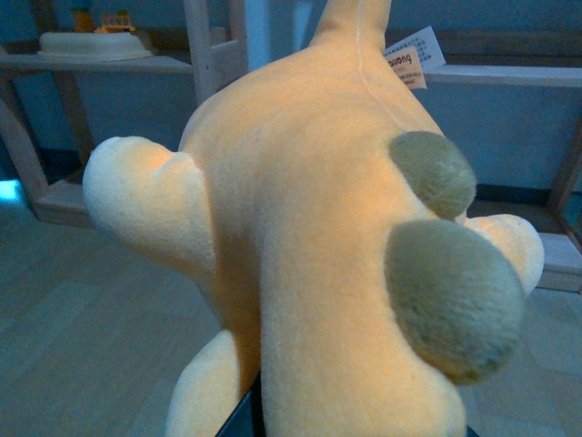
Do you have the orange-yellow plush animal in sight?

yes

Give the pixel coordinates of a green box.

not in the image

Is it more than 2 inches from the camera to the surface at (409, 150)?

yes

